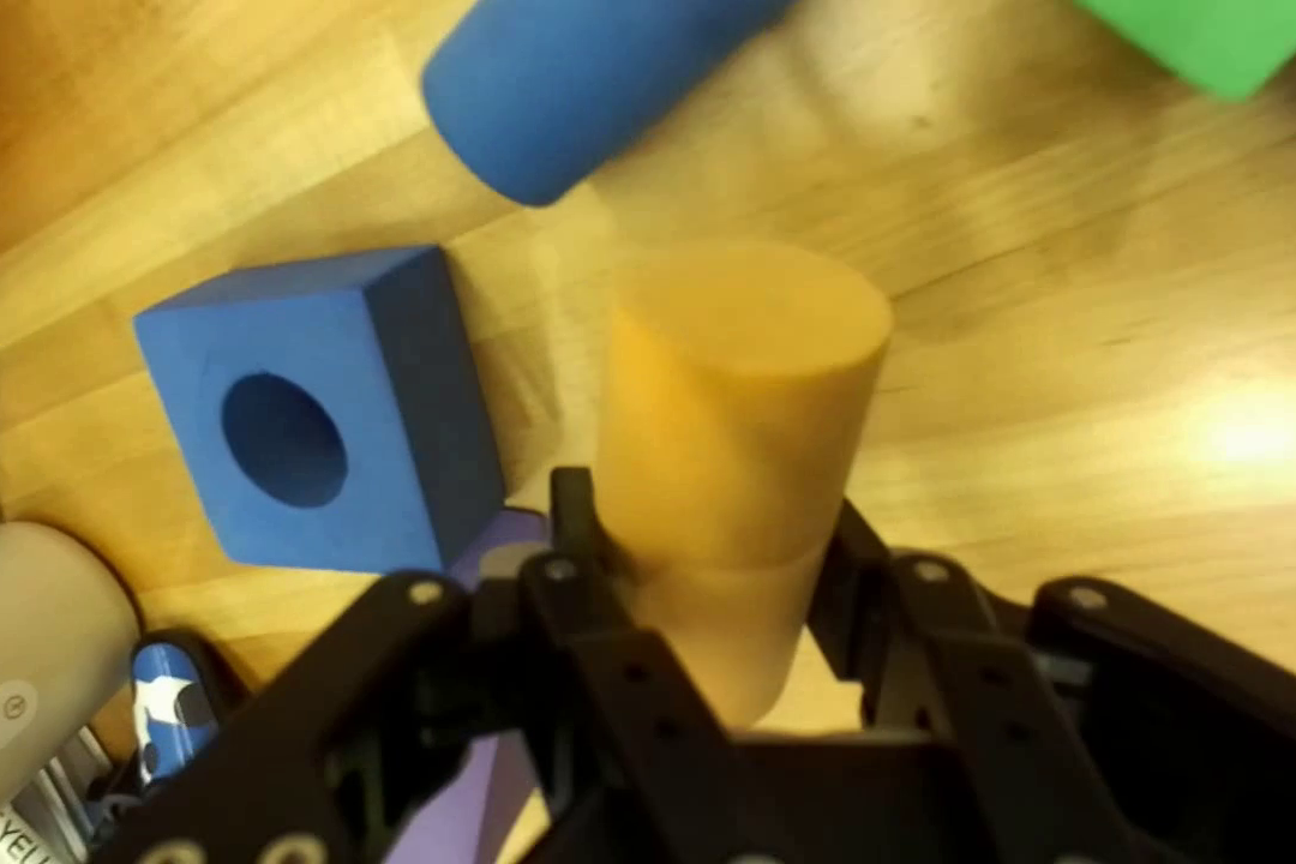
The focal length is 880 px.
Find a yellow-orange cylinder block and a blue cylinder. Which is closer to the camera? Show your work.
Yellow-orange cylinder block: pixel (739, 395), depth ≈ 10.8 cm
Blue cylinder: pixel (573, 97), depth ≈ 15.8 cm
Compare the depths: 10.8 < 15.8
Closer: yellow-orange cylinder block
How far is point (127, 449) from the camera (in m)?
0.31
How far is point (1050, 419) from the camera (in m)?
0.18
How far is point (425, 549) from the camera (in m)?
0.22
